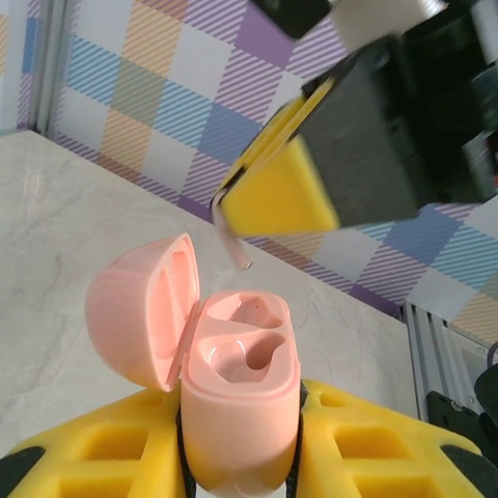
To slide the lid to the horizontal centre of the photo, which way should it move, left or right?
=> Right
Would a gripper nudging the lid straight to the image's closest side edge push it right or left?
=> Left
